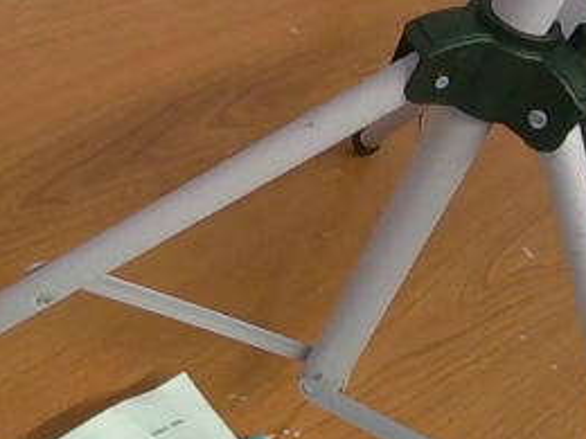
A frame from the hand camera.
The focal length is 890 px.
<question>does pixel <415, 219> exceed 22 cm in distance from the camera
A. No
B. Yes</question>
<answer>B.</answer>
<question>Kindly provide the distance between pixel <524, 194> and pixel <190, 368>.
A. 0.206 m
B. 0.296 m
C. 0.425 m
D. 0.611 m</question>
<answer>B.</answer>
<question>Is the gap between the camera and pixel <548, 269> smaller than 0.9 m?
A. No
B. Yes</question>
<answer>B.</answer>
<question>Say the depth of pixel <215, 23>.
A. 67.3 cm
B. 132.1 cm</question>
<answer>A.</answer>
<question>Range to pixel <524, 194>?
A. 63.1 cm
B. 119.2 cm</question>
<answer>A.</answer>
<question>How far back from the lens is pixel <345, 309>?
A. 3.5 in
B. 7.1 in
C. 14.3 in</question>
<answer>C.</answer>
